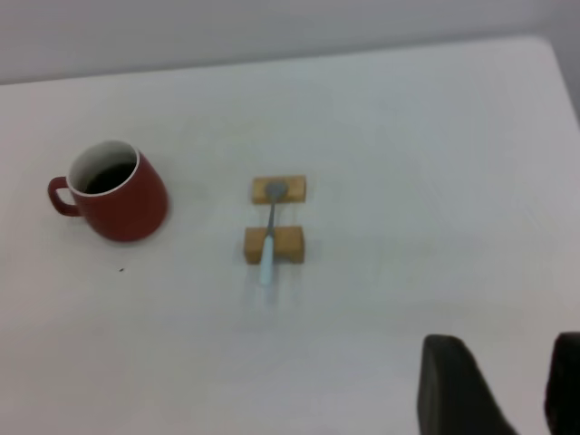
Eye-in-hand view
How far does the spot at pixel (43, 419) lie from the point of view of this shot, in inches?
~21.5 inches

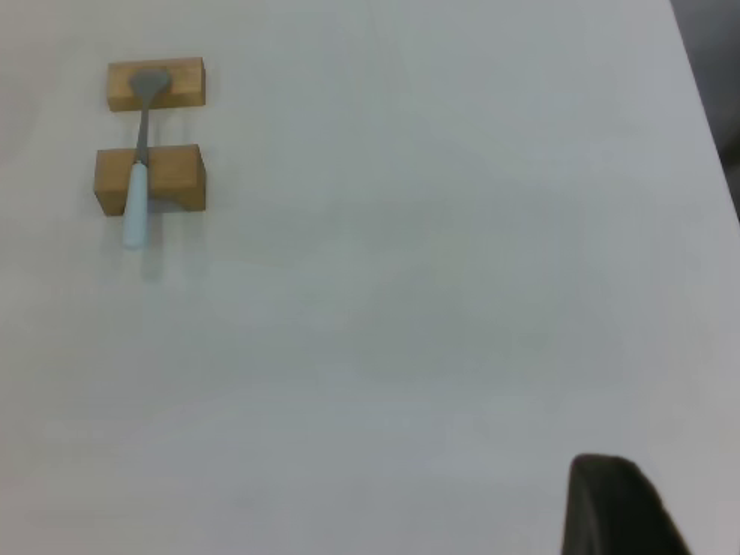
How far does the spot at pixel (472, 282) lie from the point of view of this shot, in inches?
~22.2 inches

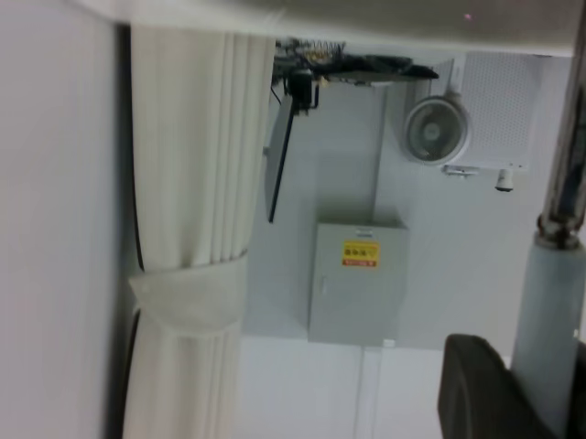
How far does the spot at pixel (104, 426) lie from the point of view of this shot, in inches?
~28.8 inches

